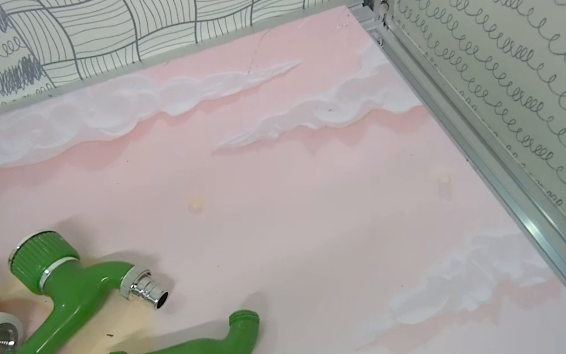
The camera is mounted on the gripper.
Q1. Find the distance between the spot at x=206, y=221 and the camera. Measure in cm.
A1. 30.7 cm.

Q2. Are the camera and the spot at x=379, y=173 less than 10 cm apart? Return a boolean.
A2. False

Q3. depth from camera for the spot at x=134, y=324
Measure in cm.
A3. 26.1 cm.

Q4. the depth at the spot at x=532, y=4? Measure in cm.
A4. 32.0 cm.

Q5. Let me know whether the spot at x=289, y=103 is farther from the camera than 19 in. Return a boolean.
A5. False

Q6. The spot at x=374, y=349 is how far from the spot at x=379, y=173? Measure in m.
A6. 0.134 m.

